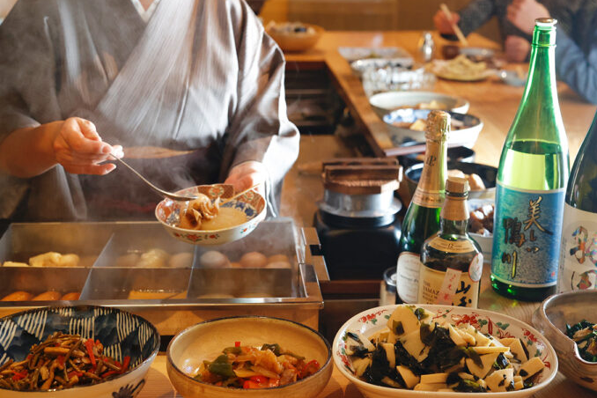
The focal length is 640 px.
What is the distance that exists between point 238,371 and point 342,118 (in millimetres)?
1670

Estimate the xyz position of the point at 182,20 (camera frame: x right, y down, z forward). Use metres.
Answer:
(-0.27, -0.41, 1.49)

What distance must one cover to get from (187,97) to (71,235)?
1.34ft

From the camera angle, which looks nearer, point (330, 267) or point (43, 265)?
point (43, 265)

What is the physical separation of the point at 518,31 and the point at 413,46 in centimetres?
58

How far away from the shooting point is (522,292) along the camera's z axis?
1130 mm

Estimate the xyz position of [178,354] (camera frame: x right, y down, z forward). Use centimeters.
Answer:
(-17, 22, 90)

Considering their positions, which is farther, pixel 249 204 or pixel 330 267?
pixel 330 267

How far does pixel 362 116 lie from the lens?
7.50 feet

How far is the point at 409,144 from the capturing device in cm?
193

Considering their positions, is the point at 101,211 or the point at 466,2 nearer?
the point at 101,211

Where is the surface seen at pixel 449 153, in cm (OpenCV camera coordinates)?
(43, -13, 181)

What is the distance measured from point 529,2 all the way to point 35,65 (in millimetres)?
2633

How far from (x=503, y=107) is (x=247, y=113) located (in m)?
1.30

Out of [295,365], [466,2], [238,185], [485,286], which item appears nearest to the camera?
[295,365]

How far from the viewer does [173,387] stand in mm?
916

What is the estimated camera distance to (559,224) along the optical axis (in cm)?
108

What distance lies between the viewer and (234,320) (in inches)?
37.8

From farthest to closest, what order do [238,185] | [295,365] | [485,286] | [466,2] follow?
[466,2]
[238,185]
[485,286]
[295,365]

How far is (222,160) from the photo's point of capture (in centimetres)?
160

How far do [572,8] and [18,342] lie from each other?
10.6 feet

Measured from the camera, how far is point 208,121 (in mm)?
1542

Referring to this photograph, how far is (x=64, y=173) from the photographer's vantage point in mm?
1496
